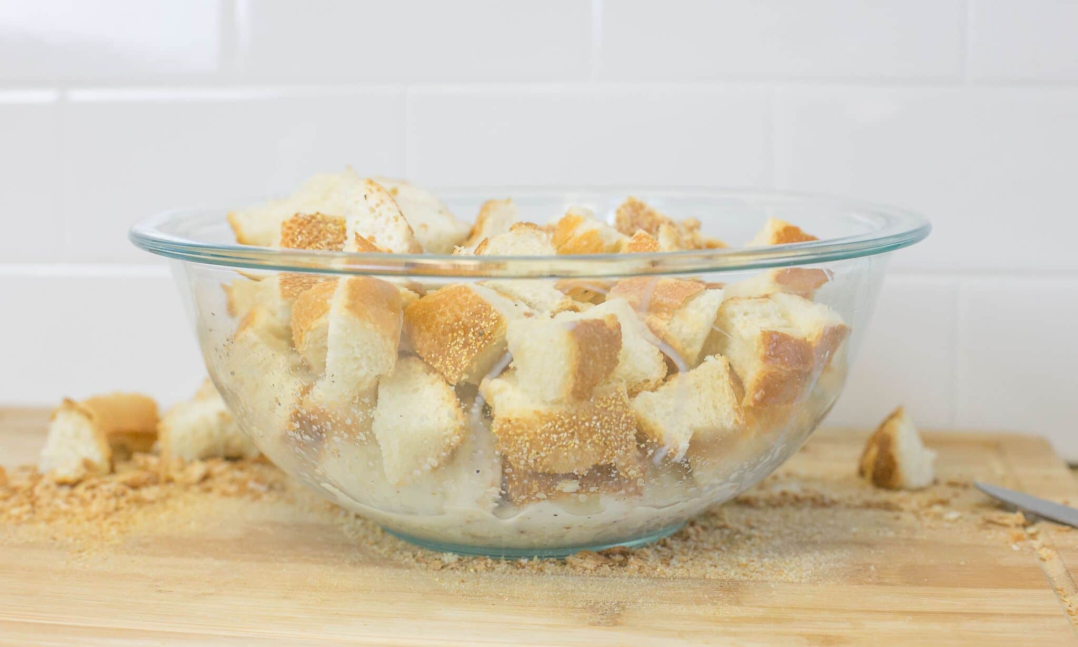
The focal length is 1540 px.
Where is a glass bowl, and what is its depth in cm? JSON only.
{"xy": [535, 366], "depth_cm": 45.6}
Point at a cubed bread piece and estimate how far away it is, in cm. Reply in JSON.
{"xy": [560, 428], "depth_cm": 45.9}
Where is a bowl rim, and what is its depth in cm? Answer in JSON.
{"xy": [554, 268], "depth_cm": 44.5}
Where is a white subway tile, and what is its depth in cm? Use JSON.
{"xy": [590, 135], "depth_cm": 70.1}
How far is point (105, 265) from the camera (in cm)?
74.5
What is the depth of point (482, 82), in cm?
70.3
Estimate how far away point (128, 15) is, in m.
0.716
